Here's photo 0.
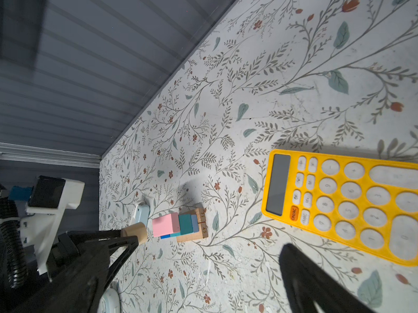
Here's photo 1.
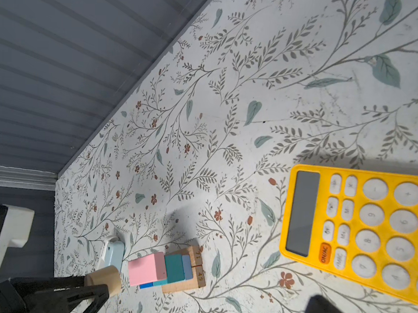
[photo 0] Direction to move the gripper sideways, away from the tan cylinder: right.
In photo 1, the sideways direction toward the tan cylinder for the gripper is left.
